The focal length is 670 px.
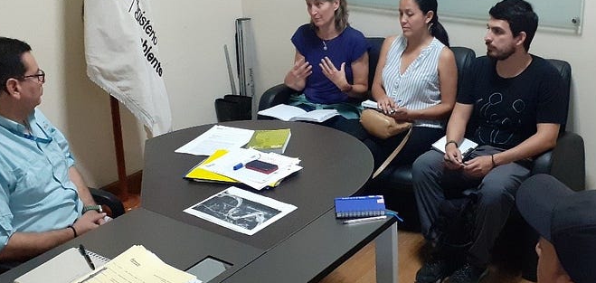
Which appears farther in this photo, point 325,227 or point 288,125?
point 288,125

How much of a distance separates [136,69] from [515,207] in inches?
74.3

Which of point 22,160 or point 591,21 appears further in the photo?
point 591,21

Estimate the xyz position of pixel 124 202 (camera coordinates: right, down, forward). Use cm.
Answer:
(-92, 33, 371)

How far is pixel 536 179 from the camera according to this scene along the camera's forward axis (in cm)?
144

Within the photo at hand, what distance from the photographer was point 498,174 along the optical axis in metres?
2.69

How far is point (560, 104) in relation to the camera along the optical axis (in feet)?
8.96

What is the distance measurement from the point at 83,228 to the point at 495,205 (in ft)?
5.00

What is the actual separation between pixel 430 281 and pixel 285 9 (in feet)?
6.45

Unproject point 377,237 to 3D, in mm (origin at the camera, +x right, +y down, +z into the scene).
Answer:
(237, 285, 1987)

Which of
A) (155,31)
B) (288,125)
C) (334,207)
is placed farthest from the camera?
(155,31)

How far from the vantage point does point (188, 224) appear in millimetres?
1956

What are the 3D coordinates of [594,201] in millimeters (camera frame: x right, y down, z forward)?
(501, 102, 1095)

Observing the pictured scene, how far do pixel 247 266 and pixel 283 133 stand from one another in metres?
0.97

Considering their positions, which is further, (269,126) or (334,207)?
(269,126)

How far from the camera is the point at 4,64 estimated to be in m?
2.10

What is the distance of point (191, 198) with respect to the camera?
2130 mm

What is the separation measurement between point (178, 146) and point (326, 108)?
41.4 inches

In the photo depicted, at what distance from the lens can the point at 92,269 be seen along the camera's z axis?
167 cm

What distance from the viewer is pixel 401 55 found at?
3.26 m

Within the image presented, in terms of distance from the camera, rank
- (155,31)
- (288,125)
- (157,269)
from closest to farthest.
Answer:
(157,269) → (288,125) → (155,31)

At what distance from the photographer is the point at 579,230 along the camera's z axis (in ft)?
3.47

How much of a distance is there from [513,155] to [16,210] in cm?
186
